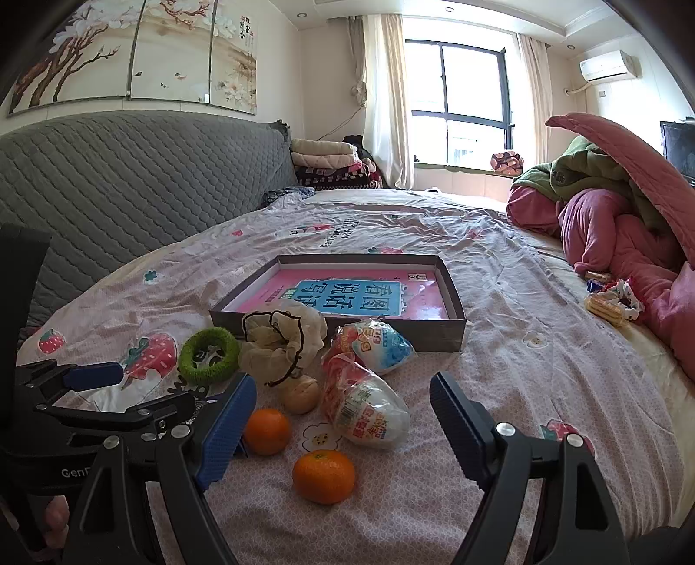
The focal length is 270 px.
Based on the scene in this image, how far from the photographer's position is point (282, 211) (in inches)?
38.73

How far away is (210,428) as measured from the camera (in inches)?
2.85

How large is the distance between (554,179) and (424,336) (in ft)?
2.824

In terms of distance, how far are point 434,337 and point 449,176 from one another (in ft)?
9.481

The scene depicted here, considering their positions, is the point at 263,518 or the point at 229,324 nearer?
the point at 263,518

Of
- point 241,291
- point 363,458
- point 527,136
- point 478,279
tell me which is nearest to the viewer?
point 363,458

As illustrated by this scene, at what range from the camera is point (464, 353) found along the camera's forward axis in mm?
259

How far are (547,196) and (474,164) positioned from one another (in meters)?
2.307

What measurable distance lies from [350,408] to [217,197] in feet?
3.869

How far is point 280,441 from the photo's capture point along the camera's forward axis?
0.566ft

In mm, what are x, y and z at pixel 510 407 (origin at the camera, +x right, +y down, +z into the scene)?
(137, 85, 178)

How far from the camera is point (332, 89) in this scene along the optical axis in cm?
221.0

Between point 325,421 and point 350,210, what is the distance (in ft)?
2.863

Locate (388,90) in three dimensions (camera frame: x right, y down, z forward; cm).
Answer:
(44.5, -216.7, 203.1)

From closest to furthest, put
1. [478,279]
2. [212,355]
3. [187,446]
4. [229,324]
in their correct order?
[187,446] < [212,355] < [229,324] < [478,279]

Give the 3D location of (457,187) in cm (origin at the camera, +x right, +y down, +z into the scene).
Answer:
(124.4, -129.5, 255.9)

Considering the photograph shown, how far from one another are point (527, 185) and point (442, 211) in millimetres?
386

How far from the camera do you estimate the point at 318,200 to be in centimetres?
140.0

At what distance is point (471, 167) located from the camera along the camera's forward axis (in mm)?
2460

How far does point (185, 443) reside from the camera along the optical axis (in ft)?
0.209

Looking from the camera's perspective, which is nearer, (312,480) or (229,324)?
(312,480)

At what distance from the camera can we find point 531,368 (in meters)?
0.224

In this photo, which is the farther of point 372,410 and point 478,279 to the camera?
point 478,279
